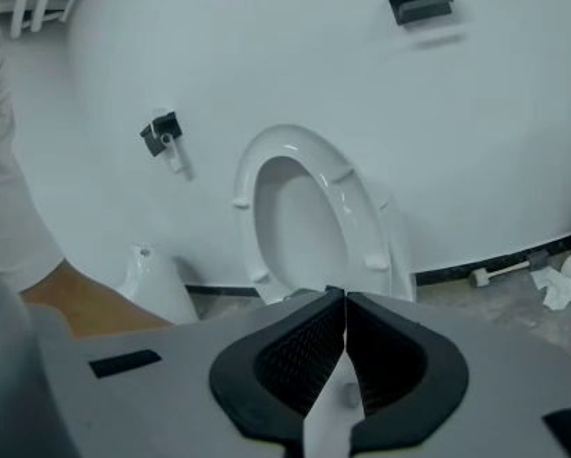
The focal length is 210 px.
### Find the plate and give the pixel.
Not found

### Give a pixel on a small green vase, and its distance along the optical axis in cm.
Not in view

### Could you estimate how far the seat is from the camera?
38.9 cm

